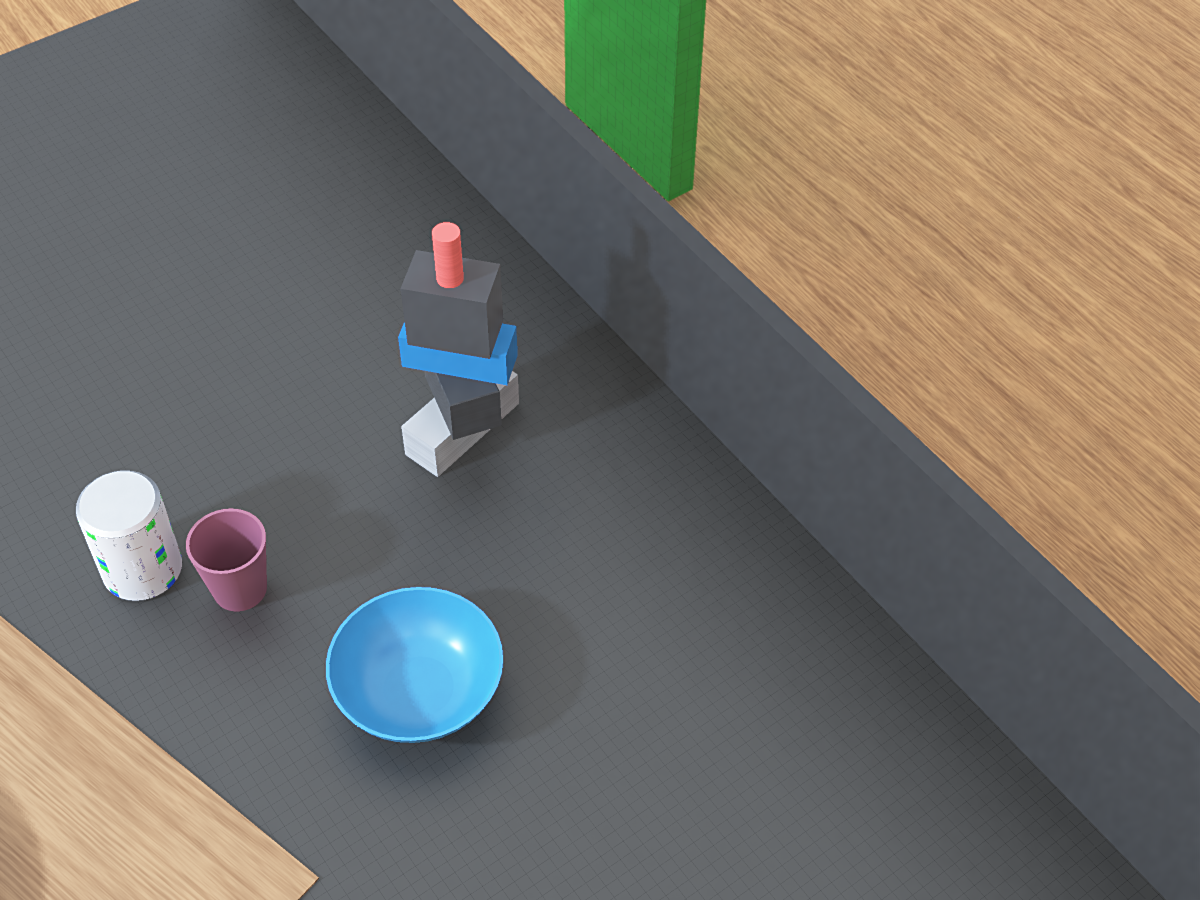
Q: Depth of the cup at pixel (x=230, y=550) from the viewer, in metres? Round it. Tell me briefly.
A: Estimated at 1.5 metres.
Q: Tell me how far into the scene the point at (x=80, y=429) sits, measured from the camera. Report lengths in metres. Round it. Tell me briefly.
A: 1.7 metres or so.
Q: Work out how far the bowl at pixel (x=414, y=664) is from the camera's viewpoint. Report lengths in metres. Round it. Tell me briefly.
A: About 1.5 metres.
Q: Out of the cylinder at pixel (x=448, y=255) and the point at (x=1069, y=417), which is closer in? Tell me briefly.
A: Going with the cylinder at pixel (x=448, y=255).
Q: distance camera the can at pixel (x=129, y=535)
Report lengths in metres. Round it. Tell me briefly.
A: Its depth is about 1.5 metres.
